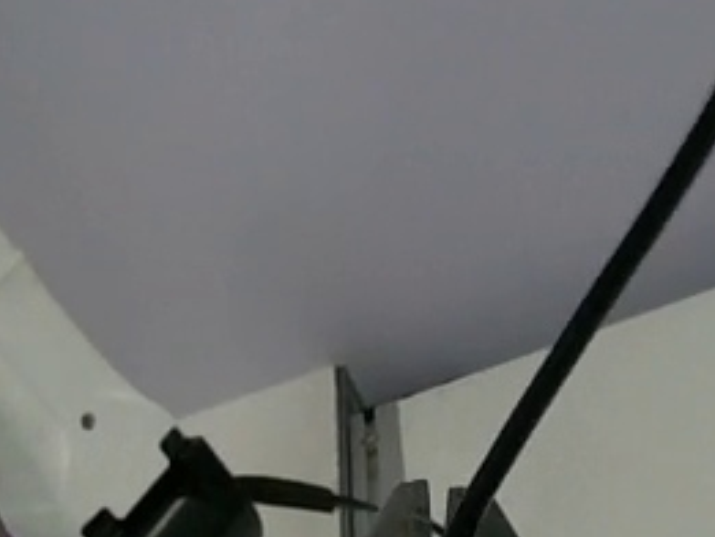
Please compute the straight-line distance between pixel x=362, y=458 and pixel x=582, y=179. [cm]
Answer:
22.9 cm
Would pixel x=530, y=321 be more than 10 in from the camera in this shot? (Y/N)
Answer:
Y
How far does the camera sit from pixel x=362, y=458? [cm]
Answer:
68.1 cm
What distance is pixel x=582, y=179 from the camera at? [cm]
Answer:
69.7 cm
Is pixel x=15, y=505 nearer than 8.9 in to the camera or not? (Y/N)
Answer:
N
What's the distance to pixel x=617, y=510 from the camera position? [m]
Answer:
0.548 m
